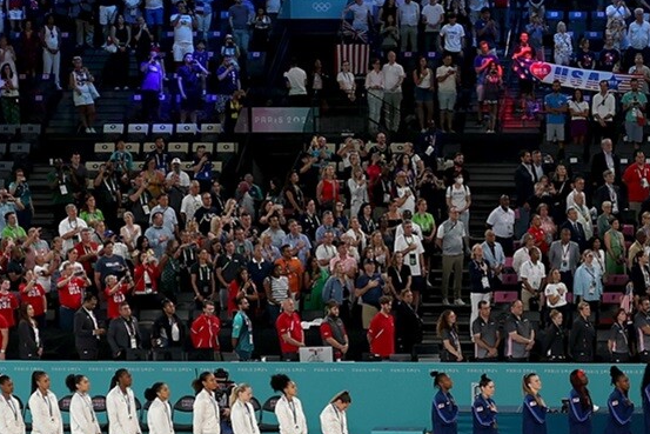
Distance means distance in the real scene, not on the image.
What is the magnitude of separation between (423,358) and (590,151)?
23.5ft

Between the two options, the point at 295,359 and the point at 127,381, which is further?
the point at 295,359

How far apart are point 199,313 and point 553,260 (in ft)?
18.8

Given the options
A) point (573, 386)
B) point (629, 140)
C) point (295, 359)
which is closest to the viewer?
point (573, 386)

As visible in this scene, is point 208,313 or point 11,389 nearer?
point 11,389

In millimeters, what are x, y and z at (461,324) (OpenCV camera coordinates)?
(2270, 1781, 29143)

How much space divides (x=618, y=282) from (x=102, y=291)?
834cm

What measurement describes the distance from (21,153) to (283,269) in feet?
28.3

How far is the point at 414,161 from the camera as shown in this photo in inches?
1212

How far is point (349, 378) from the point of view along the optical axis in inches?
1023

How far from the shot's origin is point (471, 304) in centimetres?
2843

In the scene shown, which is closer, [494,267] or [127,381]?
[127,381]

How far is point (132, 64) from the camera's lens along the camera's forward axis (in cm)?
3605

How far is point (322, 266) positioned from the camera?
1109 inches

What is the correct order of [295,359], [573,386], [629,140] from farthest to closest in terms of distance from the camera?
[629,140], [295,359], [573,386]

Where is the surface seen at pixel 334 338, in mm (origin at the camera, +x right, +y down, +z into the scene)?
(142, 1835, 26594)

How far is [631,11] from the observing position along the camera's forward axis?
3418cm

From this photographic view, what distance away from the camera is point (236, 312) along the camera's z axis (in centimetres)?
2712

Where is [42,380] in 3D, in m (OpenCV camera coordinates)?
(-3.49, 2.02, 21.87)

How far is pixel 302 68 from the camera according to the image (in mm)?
35544

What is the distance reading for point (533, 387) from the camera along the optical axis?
21410mm

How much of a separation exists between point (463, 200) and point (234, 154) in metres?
5.40

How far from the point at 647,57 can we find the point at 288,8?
7.77 meters
